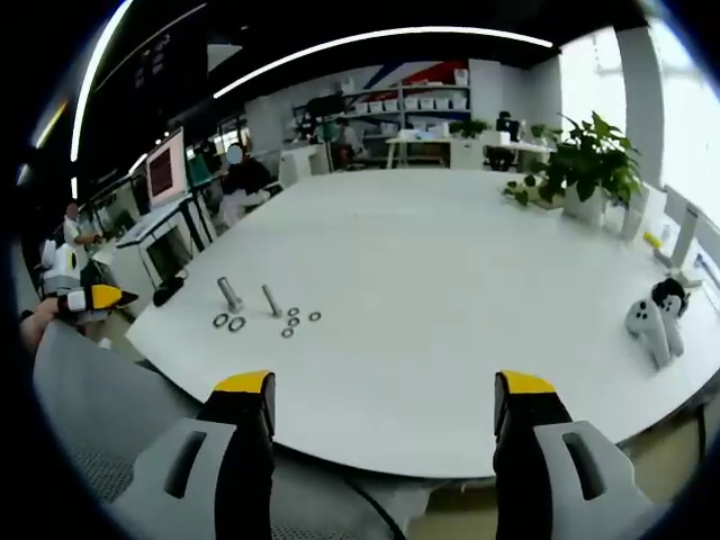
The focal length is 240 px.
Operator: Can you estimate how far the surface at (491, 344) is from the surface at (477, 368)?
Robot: approx. 1.7 inches
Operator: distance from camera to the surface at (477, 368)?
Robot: approx. 9.7 inches
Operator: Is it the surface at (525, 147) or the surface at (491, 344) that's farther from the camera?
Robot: the surface at (525, 147)
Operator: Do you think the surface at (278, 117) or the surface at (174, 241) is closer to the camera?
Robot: the surface at (174, 241)
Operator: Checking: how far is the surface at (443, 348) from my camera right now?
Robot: approx. 11.1 inches
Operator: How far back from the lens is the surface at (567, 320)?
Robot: approx. 10.7 inches
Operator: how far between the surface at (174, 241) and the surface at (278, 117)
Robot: approx. 176.9 inches
